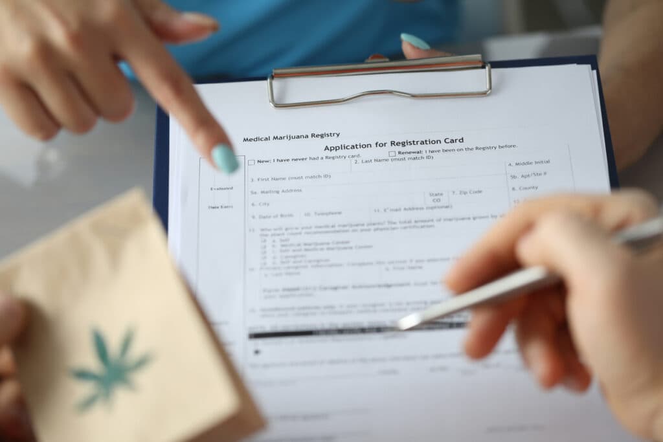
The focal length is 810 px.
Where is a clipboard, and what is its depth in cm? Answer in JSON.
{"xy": [378, 68], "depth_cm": 42.6}
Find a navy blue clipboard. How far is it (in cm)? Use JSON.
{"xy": [497, 65], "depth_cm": 42.6}
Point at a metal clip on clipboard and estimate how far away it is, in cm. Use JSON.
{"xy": [384, 69], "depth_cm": 42.6}
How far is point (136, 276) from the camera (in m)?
0.29
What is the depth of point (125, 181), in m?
0.46
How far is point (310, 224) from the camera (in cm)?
39.9
